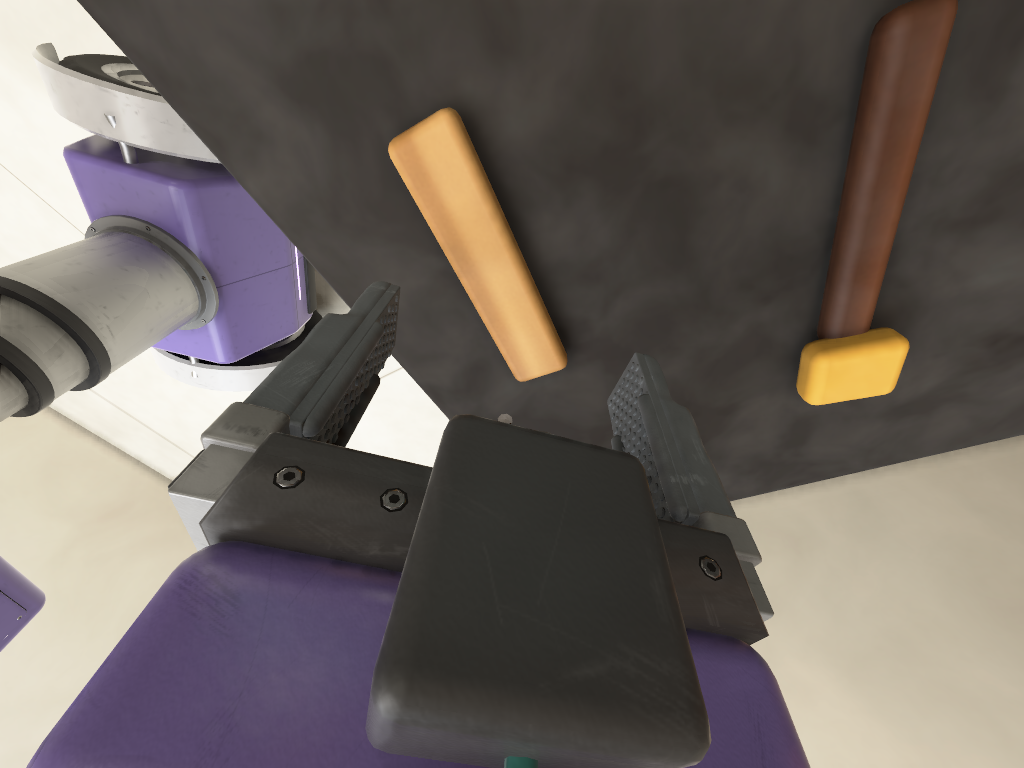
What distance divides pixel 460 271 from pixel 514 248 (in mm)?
27

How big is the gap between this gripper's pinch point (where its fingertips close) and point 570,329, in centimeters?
6.2

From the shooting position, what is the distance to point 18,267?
18.29 inches

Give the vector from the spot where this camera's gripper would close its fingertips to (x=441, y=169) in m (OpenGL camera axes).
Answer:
(-0.029, 0.071, 0.006)

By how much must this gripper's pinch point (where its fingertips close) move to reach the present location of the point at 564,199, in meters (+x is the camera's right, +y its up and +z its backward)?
(0.023, 0.067, -0.011)

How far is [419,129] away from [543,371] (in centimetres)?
12.3

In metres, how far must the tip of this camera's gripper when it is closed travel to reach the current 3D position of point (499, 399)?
0.090

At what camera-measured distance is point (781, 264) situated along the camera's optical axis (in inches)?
7.06

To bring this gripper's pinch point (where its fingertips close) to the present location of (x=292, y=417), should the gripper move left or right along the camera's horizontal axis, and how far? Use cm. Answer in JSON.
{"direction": "left", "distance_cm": 5.0}

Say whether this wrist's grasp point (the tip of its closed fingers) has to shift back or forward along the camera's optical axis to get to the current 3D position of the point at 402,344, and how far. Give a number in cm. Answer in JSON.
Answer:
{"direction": "forward", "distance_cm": 6.5}

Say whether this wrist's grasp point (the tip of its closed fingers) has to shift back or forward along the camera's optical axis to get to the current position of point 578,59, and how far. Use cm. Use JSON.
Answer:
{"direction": "back", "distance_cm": 1.8}

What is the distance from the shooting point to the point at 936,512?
1079 mm

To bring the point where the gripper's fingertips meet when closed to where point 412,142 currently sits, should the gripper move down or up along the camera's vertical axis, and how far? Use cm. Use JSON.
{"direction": "up", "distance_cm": 7.8}

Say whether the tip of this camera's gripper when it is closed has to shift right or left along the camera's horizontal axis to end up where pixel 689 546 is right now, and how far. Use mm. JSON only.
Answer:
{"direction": "right", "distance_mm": 35}

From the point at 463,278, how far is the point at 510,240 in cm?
2.8

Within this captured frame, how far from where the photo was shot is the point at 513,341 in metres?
0.200

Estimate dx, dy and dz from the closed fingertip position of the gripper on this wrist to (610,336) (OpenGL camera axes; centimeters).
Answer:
(5.4, 1.1, -5.2)

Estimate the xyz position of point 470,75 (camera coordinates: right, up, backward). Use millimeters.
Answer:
(-16, 117, -144)

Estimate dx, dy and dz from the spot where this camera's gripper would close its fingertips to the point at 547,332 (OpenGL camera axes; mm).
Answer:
(18, 12, -38)

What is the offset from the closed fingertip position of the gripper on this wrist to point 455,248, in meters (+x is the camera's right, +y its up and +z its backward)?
(-0.026, 0.046, -0.014)
